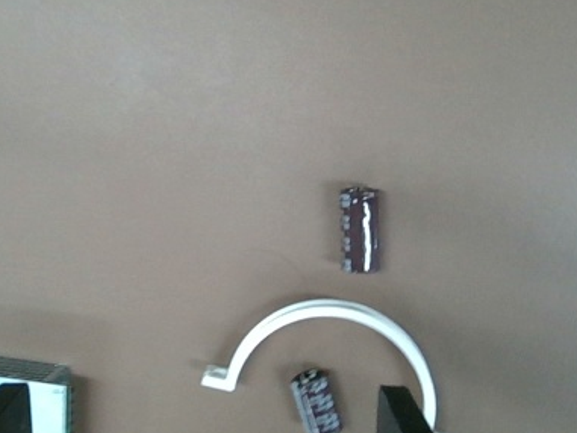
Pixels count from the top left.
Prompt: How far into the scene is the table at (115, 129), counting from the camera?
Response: about 46.2 centimetres

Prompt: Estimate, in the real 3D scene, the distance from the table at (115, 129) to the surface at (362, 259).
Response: about 22.0 centimetres

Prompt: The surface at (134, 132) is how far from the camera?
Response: about 46.2 centimetres

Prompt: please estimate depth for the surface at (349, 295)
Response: about 47.2 centimetres

